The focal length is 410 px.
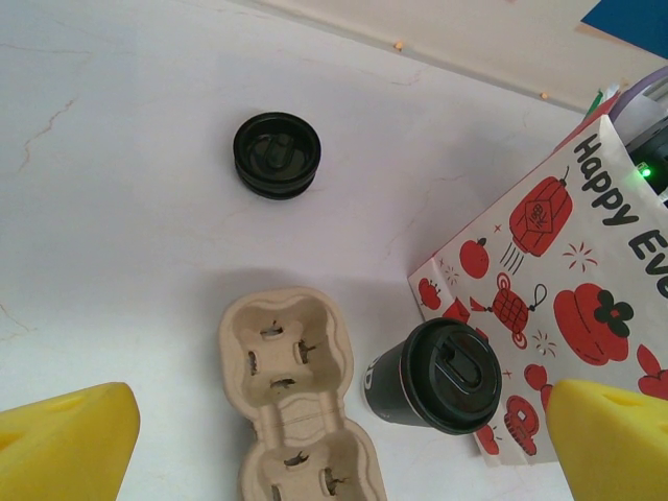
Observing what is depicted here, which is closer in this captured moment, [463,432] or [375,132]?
[463,432]

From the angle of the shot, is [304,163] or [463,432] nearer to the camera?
[463,432]

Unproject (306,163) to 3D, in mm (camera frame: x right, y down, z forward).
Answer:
(-30, -91, 434)

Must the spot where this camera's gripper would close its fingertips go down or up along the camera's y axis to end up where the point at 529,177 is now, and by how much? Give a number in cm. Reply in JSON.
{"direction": "up", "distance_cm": 8.9}

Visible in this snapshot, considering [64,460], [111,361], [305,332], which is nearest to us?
[64,460]

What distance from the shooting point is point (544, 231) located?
303 millimetres

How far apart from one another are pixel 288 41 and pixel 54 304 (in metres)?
0.44

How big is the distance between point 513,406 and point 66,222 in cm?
42.7

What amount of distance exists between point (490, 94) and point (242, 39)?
0.42 meters

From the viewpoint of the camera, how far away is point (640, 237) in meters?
0.24

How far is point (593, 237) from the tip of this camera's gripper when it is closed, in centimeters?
24.8

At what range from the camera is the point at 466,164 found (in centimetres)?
60.3

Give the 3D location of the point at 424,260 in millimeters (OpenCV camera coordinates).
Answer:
(109, 13, 498)

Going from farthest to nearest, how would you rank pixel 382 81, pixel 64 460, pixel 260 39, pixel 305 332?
pixel 382 81, pixel 260 39, pixel 305 332, pixel 64 460

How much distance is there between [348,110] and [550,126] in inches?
16.47

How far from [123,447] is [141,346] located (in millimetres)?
281

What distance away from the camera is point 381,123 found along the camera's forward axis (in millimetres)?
567

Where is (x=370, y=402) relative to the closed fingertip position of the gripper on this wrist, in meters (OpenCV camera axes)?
(0.032, 0.108, 0.289)

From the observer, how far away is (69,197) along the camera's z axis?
369 mm

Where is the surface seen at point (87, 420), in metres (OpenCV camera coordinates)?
(-0.047, 0.032, 0.077)

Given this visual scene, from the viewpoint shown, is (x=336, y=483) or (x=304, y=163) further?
(x=304, y=163)

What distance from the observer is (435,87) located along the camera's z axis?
652 mm

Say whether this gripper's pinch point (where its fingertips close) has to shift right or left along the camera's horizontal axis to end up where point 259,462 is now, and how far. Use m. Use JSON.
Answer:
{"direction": "left", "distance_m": 0.057}

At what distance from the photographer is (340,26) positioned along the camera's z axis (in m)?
0.64

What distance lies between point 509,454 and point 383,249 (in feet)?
0.79

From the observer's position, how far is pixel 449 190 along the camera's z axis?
56.5cm

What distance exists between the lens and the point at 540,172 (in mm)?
296
